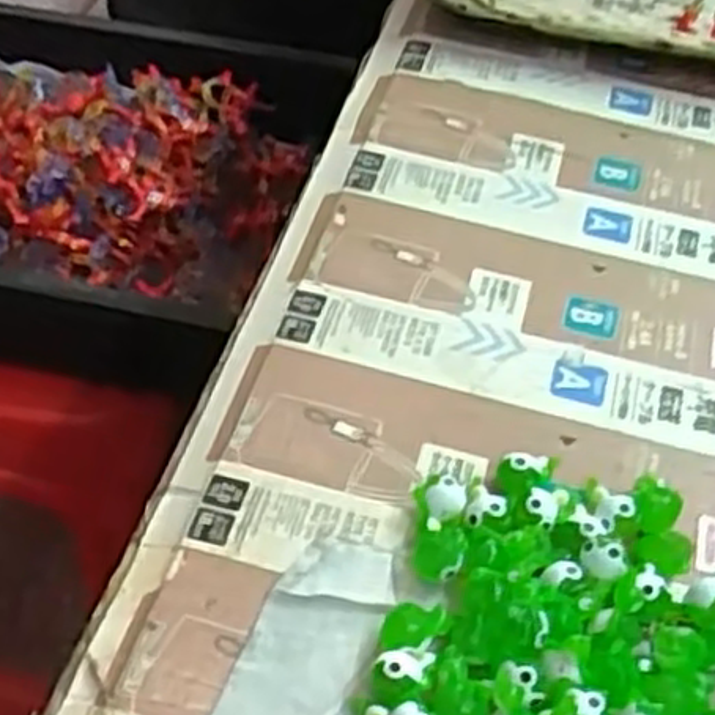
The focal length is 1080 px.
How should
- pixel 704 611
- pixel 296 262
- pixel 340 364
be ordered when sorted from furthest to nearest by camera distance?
pixel 296 262
pixel 340 364
pixel 704 611

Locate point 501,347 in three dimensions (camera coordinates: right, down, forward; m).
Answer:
(0.054, -0.003, 0.414)

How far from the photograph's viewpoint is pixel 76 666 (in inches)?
12.19

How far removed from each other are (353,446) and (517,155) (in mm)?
188

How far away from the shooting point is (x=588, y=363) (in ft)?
1.35

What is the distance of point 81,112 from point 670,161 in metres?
0.45

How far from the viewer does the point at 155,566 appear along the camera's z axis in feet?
1.09

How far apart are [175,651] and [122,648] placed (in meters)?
0.02

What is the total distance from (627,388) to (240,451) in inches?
5.70

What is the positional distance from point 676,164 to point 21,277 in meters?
0.39

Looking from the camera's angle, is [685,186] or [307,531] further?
[685,186]

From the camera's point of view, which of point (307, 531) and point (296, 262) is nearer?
point (307, 531)

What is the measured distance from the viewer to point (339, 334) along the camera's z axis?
40.9cm

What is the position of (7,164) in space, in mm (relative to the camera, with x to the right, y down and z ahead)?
(-246, -134, 770)

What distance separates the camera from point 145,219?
0.78 metres

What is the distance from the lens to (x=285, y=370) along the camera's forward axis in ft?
1.30

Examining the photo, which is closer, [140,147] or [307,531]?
[307,531]

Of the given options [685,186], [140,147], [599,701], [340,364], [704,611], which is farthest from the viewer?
[140,147]

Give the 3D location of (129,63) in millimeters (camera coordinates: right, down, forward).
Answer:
(-183, -232, 891)

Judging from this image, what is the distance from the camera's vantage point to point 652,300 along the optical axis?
441 mm

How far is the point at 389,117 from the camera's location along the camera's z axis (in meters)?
0.51

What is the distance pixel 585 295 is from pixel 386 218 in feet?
0.29

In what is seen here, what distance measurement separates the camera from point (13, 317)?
2.268 feet
